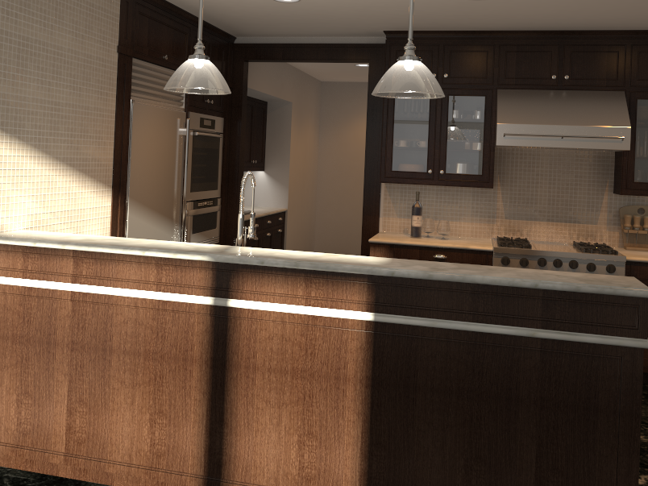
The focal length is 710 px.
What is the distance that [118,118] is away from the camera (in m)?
4.36

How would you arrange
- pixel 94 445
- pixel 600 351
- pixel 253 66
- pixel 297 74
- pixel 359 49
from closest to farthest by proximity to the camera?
pixel 600 351 < pixel 94 445 < pixel 359 49 < pixel 253 66 < pixel 297 74

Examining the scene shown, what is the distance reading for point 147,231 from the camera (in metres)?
4.92

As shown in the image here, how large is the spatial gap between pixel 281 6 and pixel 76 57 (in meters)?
1.65

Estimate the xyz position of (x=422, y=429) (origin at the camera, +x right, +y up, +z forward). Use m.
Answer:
(0.39, -0.73, 2.94)

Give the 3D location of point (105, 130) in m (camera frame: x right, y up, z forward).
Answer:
(-1.33, 0.68, 4.23)

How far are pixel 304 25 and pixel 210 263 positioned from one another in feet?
10.4

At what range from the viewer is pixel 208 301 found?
10.00 ft

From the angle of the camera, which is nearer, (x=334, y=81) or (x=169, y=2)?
(x=169, y=2)

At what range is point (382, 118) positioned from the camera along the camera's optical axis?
5813mm

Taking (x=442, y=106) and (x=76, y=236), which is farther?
(x=442, y=106)

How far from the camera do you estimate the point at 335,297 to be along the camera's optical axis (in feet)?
9.69

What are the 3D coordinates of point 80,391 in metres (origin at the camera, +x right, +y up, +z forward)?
(-1.09, -0.66, 3.25)

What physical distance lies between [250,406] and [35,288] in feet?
3.66

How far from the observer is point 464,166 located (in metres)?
5.72

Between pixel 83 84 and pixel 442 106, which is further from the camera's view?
pixel 442 106

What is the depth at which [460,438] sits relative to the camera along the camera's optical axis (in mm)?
2910

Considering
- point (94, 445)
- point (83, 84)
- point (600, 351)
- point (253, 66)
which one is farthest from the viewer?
point (253, 66)

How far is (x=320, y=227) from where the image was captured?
9.96 metres

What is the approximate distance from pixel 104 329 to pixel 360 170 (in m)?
6.87

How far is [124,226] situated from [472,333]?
8.53 ft

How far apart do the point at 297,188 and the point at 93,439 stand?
19.0 feet

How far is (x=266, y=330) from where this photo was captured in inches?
119
